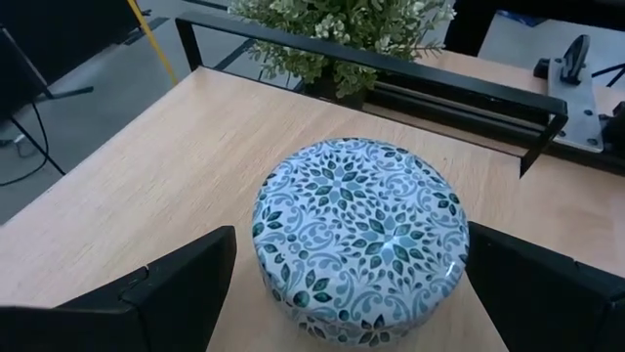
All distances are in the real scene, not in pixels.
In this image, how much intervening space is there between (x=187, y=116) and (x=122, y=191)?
0.053m

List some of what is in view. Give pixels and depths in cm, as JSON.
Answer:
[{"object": "patterned tin", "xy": [362, 240], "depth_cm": 8.1}]

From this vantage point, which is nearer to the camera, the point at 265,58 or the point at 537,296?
the point at 537,296

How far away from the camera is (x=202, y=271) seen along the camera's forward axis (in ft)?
0.270

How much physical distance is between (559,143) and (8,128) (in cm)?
233.1

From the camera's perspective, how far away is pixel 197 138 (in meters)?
0.161

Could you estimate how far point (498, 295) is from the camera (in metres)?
0.086

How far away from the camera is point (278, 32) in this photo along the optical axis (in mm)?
163

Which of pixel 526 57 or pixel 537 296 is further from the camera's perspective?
pixel 526 57

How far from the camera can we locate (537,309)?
0.240 feet

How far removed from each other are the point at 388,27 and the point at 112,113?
1.946m

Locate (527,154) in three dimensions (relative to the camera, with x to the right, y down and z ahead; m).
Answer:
(0.102, -0.012, 0.150)

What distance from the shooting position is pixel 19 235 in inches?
4.94

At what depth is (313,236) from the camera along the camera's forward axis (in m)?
0.082

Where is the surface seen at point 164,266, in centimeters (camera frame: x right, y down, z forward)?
(-3.6, 2.1, 7.5)

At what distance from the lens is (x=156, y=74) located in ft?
6.652

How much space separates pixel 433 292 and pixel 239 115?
13.5cm

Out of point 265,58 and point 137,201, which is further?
point 265,58
